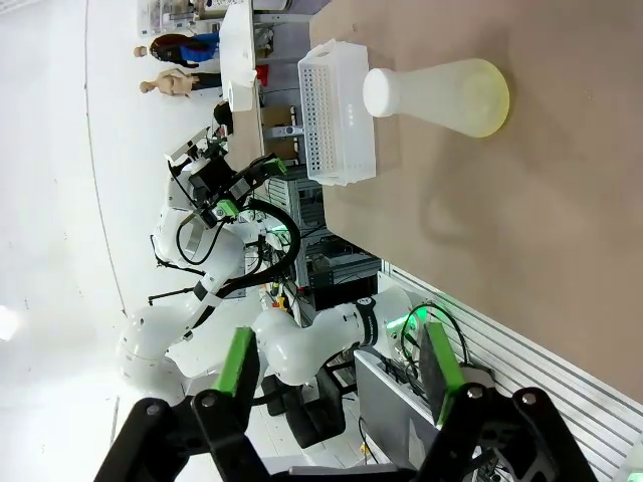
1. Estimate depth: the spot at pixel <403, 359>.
It's roughly 3.0 ft from the lens.
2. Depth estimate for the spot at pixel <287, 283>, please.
It's about 6.6 ft away.
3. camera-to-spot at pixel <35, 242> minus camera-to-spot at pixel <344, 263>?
The spot at pixel <35, 242> sits 4.9 ft further back.
